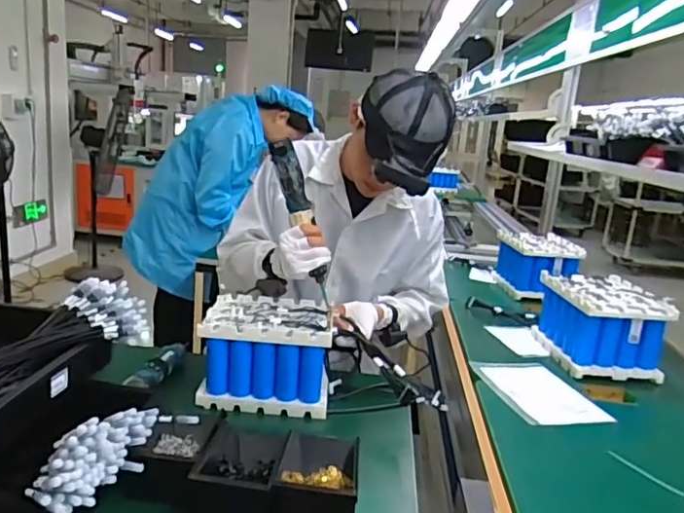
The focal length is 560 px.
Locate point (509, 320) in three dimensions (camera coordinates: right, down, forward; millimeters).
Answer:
(402, 155, 1386)

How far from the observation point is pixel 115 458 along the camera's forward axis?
0.65 m

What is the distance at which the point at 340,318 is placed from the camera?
3.552ft

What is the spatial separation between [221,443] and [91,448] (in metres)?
0.23

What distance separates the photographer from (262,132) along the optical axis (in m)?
2.07

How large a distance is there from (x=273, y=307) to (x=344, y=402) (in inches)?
9.10

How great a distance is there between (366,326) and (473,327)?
0.38m

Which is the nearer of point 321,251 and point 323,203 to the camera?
point 321,251

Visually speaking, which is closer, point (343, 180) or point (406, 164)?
point (406, 164)

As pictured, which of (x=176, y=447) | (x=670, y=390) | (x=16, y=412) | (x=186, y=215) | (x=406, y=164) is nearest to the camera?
(x=16, y=412)

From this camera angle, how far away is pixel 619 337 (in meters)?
1.10

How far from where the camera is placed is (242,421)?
0.99m

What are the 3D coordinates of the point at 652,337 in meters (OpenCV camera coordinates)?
(0.575, 0.150, 1.085)

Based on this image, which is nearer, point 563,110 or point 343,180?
point 343,180

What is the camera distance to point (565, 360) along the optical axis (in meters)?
1.15

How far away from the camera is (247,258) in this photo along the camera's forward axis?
3.887ft

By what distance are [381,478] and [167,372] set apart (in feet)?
1.47

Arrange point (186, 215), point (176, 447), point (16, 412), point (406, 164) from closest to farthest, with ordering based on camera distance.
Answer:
point (16, 412) < point (176, 447) < point (406, 164) < point (186, 215)

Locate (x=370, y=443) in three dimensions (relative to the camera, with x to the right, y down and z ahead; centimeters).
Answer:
(4.7, 32.0, 96.7)

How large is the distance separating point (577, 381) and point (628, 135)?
20.97 inches

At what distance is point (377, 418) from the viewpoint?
3.338 feet

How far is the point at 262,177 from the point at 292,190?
0.23 meters

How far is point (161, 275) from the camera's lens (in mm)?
2201
